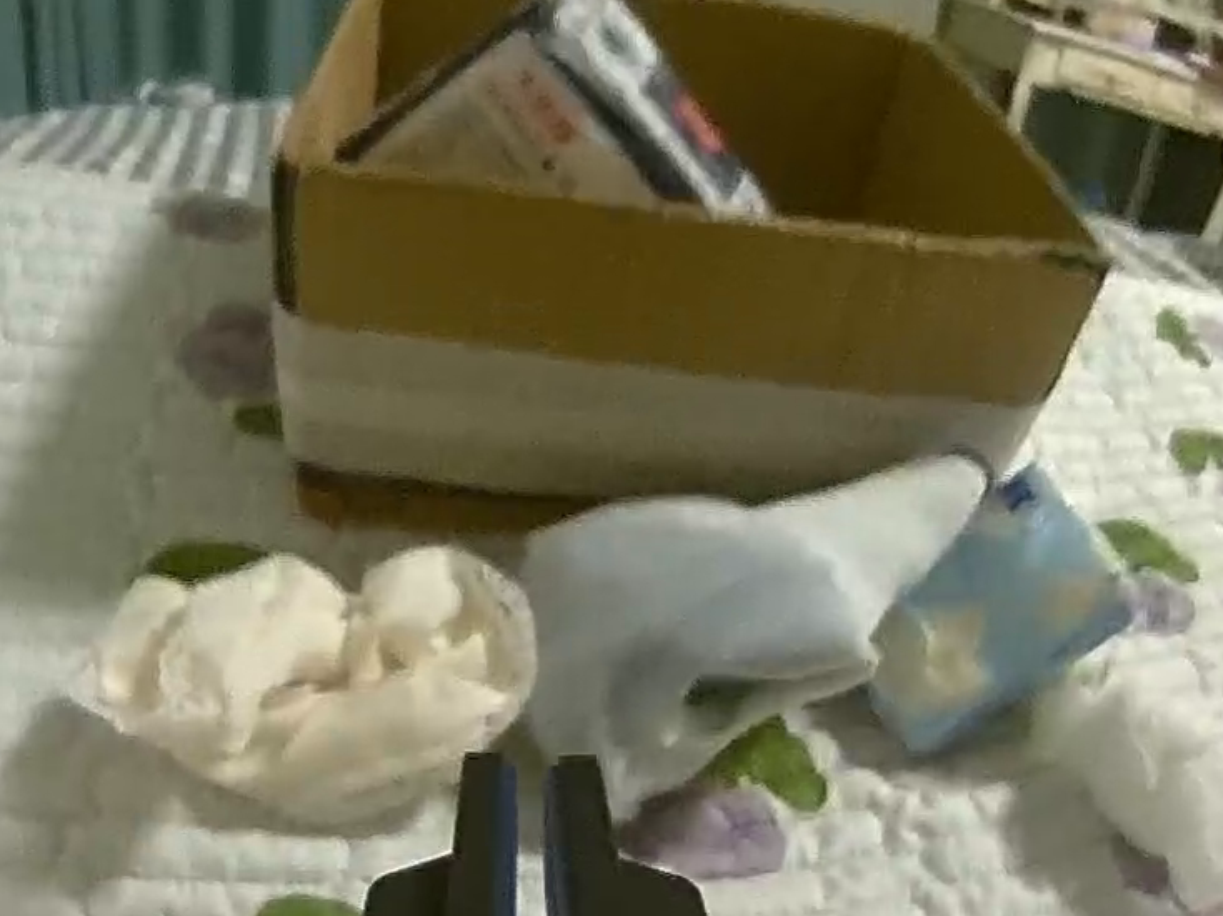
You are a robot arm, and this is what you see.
(1) If the pale blue tissue pack slid sideways at a constant speed, which way, right or left, would get it out of the photo later?
Solution: Left.
(2) After exchanging the two side halves of this picture, would the left half contain the pale blue tissue pack?
Solution: Yes.
(3) Swinging the camera to the right, is the white rolled sock at (1187, 791) lost from view later or earlier than the middle of the current shot?
Solution: Later.
